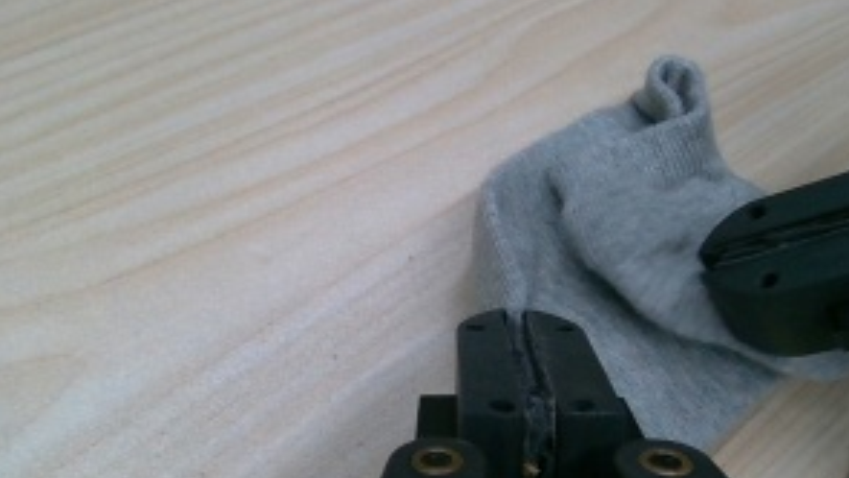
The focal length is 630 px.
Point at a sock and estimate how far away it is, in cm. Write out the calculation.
Position in the image: (605, 203)
Endpoints: (558, 132), (728, 423)
Size in pixels = sqrt((728 - 558)^2 + (423 - 132)^2) = 337 px
Real size ≈ 7.2 cm
Distance = focal length * real size / size in pixels = 630 * 7.2 / 337 = 13.5 cm
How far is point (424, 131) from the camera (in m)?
0.156
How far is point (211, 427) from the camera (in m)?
0.115
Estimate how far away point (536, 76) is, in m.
0.171
